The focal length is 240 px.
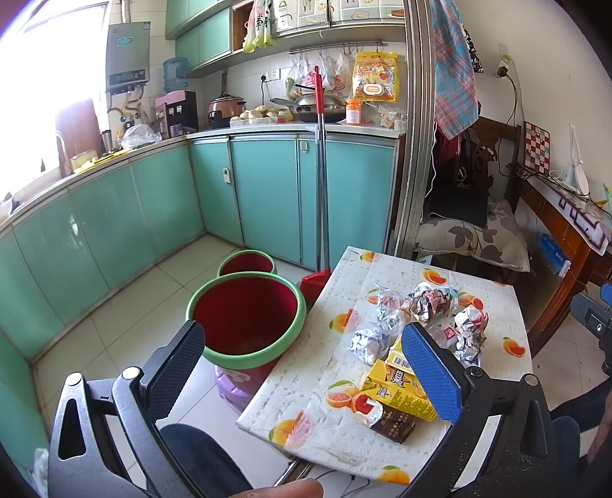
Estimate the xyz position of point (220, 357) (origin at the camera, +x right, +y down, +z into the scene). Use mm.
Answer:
(-140, 185, 362)

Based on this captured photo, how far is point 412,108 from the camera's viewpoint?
1.505ft

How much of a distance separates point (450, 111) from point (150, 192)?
1.529m

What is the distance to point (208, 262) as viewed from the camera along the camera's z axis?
1.413 metres

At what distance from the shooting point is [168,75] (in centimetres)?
120.4

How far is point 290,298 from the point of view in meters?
0.521

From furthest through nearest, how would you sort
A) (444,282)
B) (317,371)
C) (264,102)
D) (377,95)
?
(264,102), (377,95), (444,282), (317,371)

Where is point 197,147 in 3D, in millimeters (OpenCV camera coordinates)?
(-646, -647, 1266)

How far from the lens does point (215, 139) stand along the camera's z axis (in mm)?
1155

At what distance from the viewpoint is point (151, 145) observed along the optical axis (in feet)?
3.548

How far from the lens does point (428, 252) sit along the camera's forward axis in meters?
0.792

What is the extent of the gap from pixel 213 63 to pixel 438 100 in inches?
62.68

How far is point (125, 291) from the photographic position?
1152mm

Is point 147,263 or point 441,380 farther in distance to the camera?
point 147,263

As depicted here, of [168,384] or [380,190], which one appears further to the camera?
[380,190]

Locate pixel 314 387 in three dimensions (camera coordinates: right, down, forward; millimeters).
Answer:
(23, 225, 340)

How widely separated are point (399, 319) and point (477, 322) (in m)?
0.148

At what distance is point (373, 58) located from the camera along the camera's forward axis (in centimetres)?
88.6

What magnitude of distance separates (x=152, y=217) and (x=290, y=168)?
940mm

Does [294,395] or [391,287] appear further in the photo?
[391,287]

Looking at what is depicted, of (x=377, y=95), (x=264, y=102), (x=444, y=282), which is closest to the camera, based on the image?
(x=444, y=282)

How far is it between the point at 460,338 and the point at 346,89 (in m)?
1.329

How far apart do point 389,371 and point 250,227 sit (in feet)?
3.894
